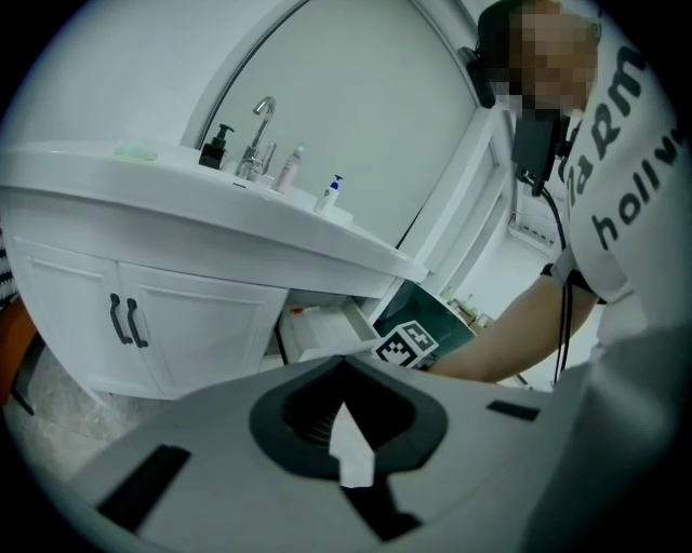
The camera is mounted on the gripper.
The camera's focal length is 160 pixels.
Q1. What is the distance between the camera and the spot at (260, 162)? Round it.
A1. I'd estimate 43 cm.

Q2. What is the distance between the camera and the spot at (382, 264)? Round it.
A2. I'd estimate 34 cm.

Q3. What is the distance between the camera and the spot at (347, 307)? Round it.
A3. I'd estimate 53 cm.

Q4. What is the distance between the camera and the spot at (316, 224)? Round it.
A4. I'd estimate 21 cm.

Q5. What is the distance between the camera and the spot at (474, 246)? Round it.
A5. I'd estimate 239 cm.

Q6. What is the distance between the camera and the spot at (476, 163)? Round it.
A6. I'd estimate 109 cm.

